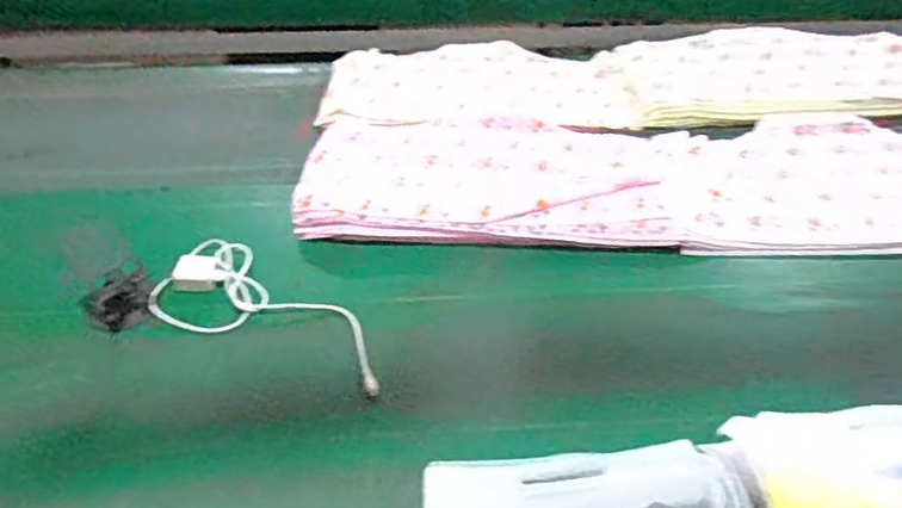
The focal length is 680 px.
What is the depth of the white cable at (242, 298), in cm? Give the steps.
Edges: (147, 298), (379, 381)
True span ~ 28.2 cm
Apparent span = sqrt((379 - 147)**2 + (381 - 298)**2) = 246 px
Distance from the camera = focal length * true span / apparent span = 680 * 28.2 / 246 = 78.0 cm
